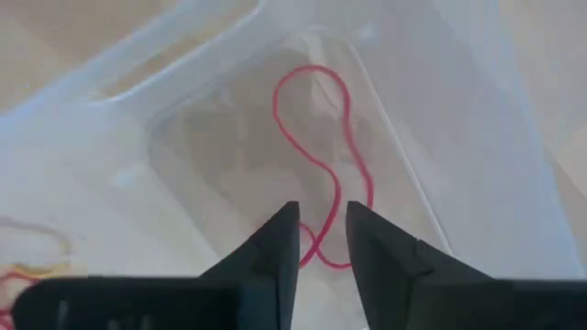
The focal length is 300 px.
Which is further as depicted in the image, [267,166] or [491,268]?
[491,268]

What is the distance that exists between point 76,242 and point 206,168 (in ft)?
0.28

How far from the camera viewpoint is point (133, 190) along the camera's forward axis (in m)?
0.16

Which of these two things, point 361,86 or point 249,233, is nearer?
point 361,86

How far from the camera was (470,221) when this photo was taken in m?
0.17

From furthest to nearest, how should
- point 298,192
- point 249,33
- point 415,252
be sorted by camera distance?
point 298,192, point 249,33, point 415,252

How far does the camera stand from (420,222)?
0.17 m

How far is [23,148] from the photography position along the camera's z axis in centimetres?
14.9

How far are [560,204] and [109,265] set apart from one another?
26.4 centimetres

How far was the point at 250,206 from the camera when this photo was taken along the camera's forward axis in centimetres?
16.3

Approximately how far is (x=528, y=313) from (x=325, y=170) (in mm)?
126

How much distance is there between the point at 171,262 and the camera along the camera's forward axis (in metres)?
0.17

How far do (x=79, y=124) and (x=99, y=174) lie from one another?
2.7cm

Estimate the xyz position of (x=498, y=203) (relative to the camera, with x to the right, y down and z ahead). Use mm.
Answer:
(119, 21, 170)

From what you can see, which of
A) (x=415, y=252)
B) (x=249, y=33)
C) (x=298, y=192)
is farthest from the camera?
(x=298, y=192)

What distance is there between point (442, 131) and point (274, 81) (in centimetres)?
9.2

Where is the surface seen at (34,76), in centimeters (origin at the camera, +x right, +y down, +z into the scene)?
(-12.2, -4.2, 13.9)

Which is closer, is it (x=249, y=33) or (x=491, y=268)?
(x=249, y=33)

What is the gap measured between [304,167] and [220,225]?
57 mm

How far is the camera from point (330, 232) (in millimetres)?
170

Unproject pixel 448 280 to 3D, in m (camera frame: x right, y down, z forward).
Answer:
(0.029, 0.021, 0.055)

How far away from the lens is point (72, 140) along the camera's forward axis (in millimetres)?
149

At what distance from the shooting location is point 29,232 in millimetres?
162
